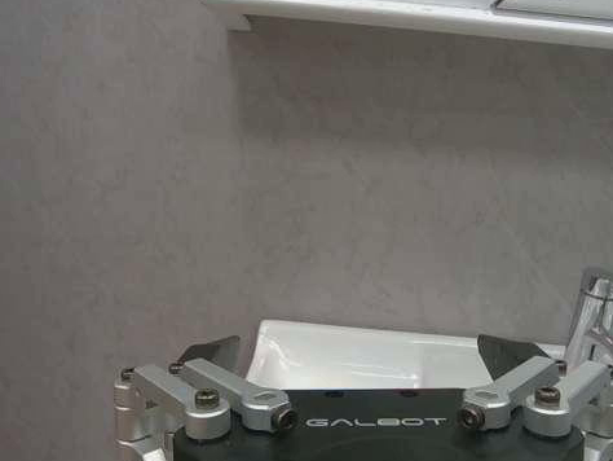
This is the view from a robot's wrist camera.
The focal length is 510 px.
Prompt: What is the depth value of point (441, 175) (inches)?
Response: 24.9 inches

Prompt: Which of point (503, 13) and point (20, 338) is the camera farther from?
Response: Point (20, 338)

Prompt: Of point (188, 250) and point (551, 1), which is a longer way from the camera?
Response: Point (188, 250)

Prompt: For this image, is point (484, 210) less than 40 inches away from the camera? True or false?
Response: True

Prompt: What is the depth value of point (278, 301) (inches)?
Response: 26.7 inches

